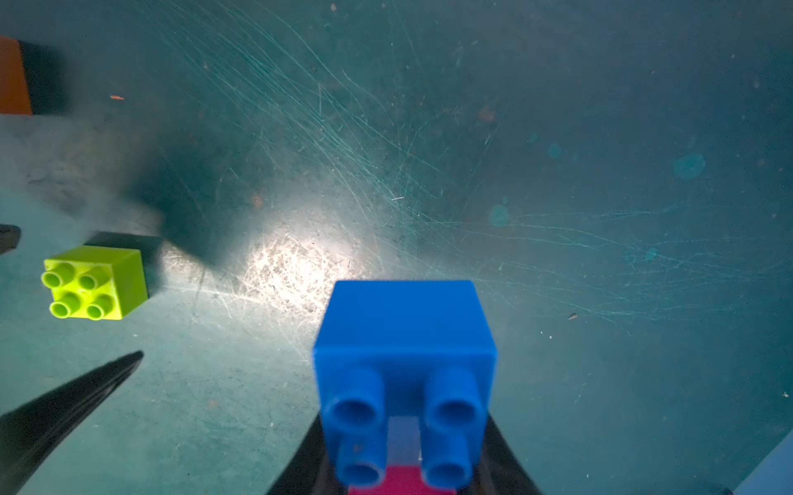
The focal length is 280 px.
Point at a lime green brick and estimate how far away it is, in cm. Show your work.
Pixel: (95, 279)
Endpoints: (94, 246), (94, 319)
Span in the image = 319 - 246 = 73 px
True span ≈ 3.7 cm
Distance = focal length × true span / span in the image = 280 × 3.7 / 73 = 14.2 cm
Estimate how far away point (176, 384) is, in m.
0.187
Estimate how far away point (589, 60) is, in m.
0.148
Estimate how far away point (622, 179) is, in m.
0.168
